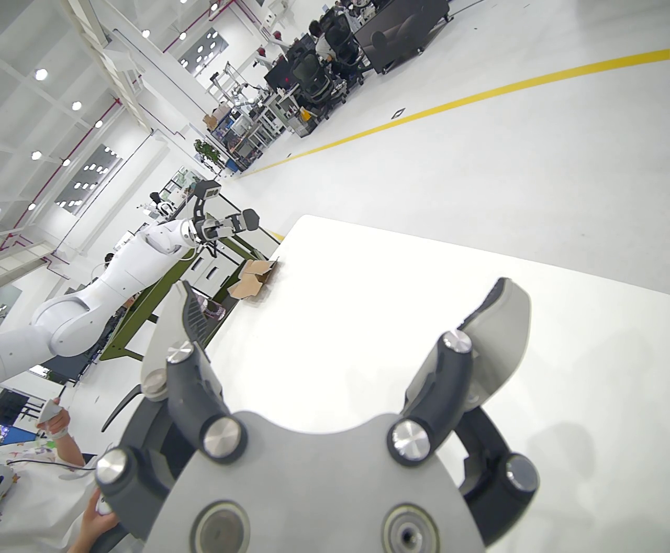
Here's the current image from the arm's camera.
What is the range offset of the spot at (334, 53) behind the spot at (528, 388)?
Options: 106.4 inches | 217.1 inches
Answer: 106.4 inches
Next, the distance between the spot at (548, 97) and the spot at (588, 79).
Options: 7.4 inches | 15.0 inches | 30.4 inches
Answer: 7.4 inches
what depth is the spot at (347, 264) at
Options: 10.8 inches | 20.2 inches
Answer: 20.2 inches
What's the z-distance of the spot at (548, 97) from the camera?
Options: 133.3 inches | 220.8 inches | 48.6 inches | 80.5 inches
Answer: 48.6 inches
